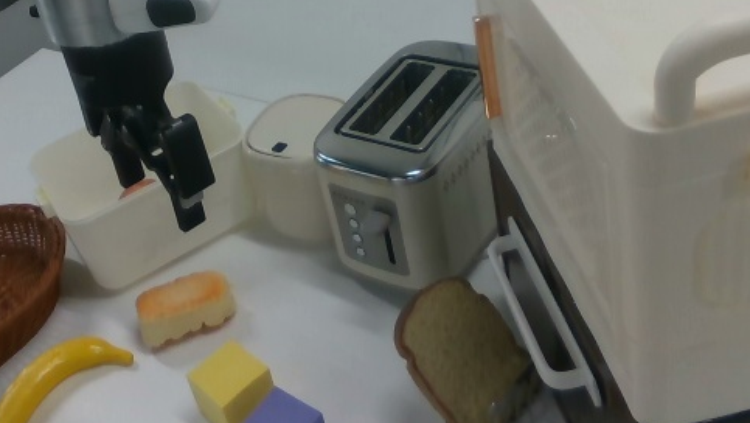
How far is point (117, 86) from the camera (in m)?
0.666
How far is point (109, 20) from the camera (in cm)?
63.5
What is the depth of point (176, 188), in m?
0.698
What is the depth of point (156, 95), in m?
0.683
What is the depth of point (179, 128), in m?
0.668
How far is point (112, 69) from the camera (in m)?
0.659
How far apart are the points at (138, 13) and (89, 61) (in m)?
0.055
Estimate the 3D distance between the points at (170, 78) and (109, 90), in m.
0.049
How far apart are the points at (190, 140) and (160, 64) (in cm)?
5.9
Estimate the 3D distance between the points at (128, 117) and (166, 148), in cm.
5.3
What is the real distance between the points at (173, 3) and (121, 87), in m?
0.077
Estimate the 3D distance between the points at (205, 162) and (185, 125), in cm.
3.4
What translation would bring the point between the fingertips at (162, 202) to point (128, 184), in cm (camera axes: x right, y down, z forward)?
-3.2, -1.3, 2.7
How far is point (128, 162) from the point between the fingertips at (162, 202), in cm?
4.9
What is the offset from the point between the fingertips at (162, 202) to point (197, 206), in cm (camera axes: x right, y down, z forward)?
3.3, -0.3, -5.1
